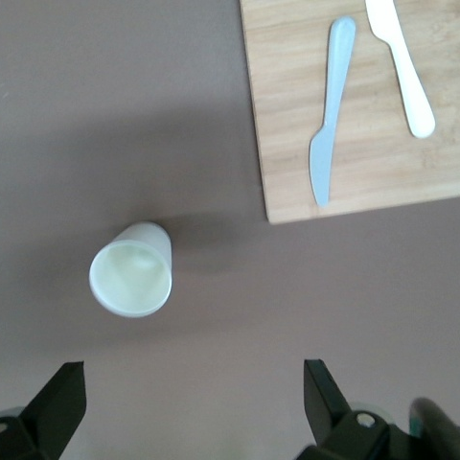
- Where's the cup @ <130, 273> relative to the claw, left or right?
- Left
- Along the approach direction, how far must the gripper still advance to reach the cup @ <130, 273>? Roughly is fine.
- Approximately 238 mm
- How much further along its pointing direction must the tool tip go to reach the level of the wooden cutting board @ <383, 168>? Roughly is fine.
- Approximately 226 mm
- wrist view, how much up or down to line the jaws with the wooden cutting board @ <383, 168>? Roughly is fine.
- Up by 99 mm
- Does the wooden cutting board @ <383, 168> lie left or right of the jaws?
- Right
